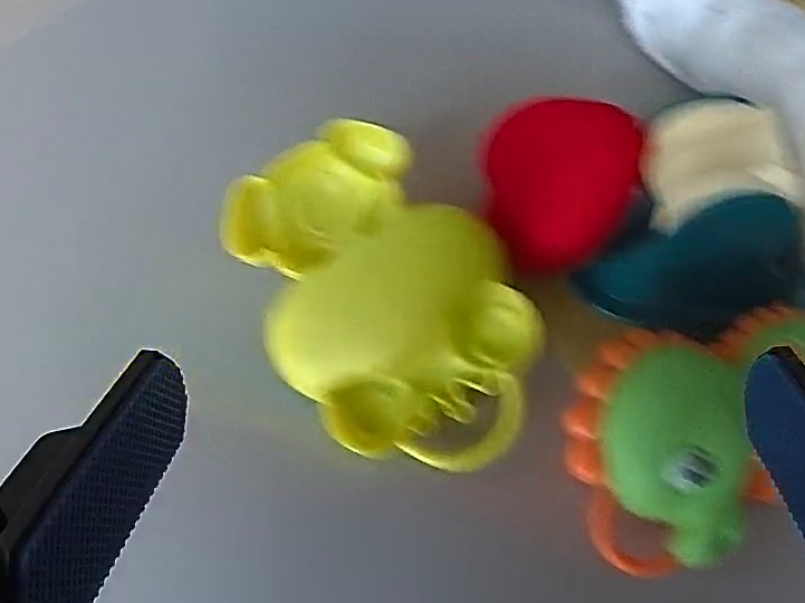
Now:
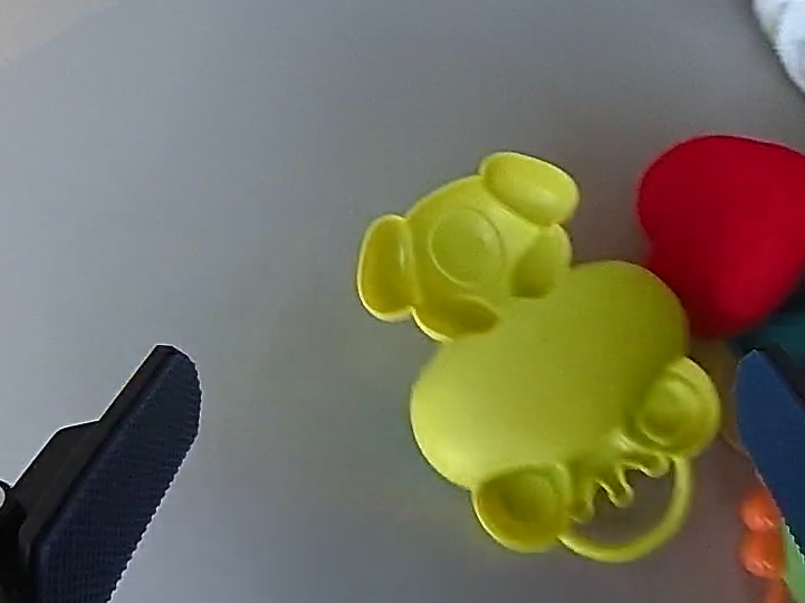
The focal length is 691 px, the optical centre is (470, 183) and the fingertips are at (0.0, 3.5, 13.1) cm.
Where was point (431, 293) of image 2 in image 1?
[284, 238]
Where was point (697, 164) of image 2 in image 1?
[521, 121]
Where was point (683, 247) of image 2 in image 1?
[514, 193]
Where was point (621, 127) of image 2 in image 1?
[477, 101]
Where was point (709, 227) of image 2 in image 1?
[535, 174]
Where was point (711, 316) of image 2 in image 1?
[535, 249]
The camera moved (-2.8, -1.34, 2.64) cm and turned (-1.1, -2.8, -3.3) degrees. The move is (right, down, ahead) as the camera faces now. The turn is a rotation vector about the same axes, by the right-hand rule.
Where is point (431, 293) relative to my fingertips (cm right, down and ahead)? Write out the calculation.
Match in image 1: (284, 238)
Lens distortion: small
Without the rotation = (284, 238) rotated by (1.1, 2.8, 3.3) degrees = (318, 214)
Shift in x = 318 - 431 = -113 px
Pixels from centre = 318 - 470 = -152 px
Depth = (focal length * move right - pixels from centre * move ahead) / shift = (691 * (-2.8) - (-152) * 2.64) / (-113) = (-1934.8 - (-401.28)) / (-113) = -1533.52 / (-113) = 13.6 cm
Right of the camera = (x - centre x) * depth / focal length = (431 - 470) * 13.6 / 691 = -0.8 cm
Down from the camera = (y - centre y) * depth / focal length = (293 - 183) * 13.6 / 691 = 2.2 cm
From the fingertips = (right, down, depth) - fingertips = (-0.8, 2.2, 13.6) - (0.0, 3.5, 13.1) = (-0.8, -1.3, 0.5) cm
Between the fingers? maybe
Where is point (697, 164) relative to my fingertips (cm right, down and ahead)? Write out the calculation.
Match in image 1: (521, 121)
Lens distortion: small
Without the rotation = (521, 121) rotated by (1.1, 2.8, 3.3) degrees = (559, 111)
Shift in x = 559 - 697 = -138 px
Pixels from centre = 559 - 470 = 89 px
Depth = (focal length * move right - pixels from centre * move ahead) / shift = (691 * (-2.8) - 89 * 2.64) / (-138) = (-1934.8 - 234.96) / (-138) = -2169.76 / (-138) = 15.7 cm
Right of the camera = (x - centre x) * depth / focal length = (697 - 470) * 15.7 / 691 = 5.2 cm
Down from the camera = (y - centre y) * depth / focal length = (164 - 183) * 15.7 / 691 = -0.4 cm
From the fingertips = (right, down, depth) - fingertips = (5.2, -0.4, 15.7) - (0.0, 3.5, 13.1) = (5.2, -3.9, 2.6) cm
Between the fingers? no
